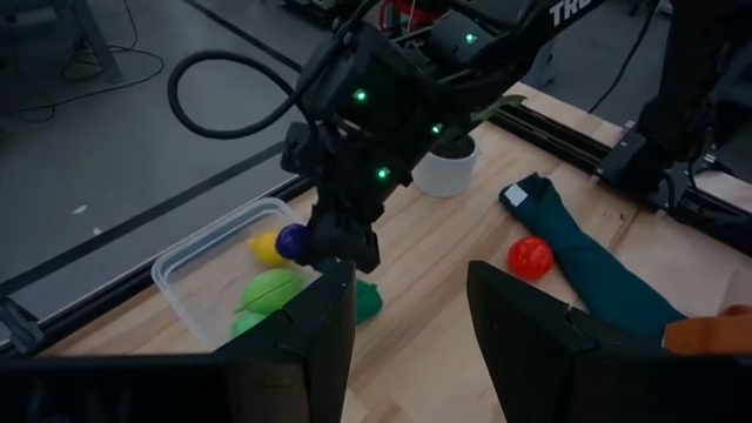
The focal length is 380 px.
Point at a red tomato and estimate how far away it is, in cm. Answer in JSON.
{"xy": [531, 256], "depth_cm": 49.0}
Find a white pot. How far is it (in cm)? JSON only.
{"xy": [442, 175], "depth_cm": 57.7}
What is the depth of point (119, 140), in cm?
200.0
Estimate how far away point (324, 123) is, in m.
0.316
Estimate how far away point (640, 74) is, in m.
2.951
